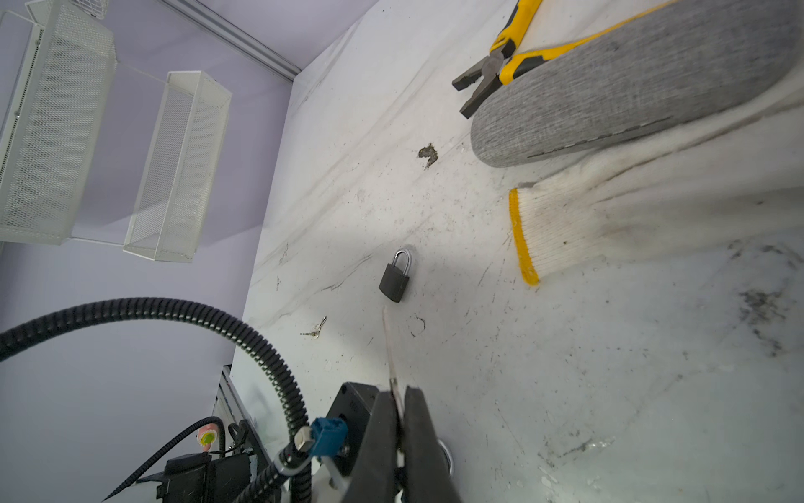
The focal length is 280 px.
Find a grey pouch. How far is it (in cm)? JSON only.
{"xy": [693, 58], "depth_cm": 13.6}
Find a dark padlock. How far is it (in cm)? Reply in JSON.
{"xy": [395, 278], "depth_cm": 29.5}
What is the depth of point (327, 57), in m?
0.579
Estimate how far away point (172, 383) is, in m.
0.638
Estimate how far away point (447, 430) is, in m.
0.231
